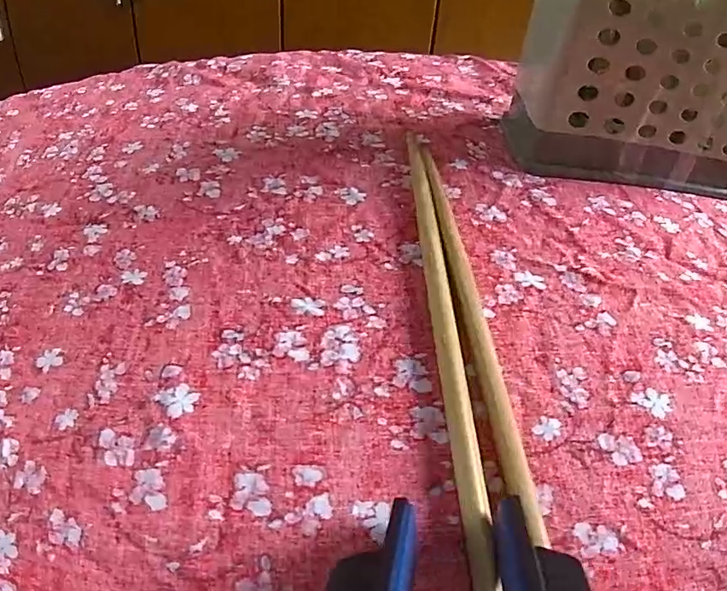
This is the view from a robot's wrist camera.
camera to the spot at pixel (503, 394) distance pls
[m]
0.141 m
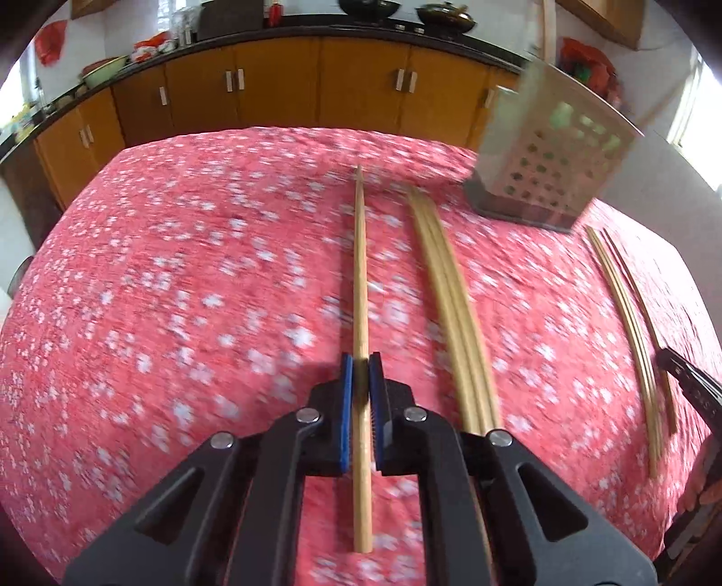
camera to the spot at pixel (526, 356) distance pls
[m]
0.140 m
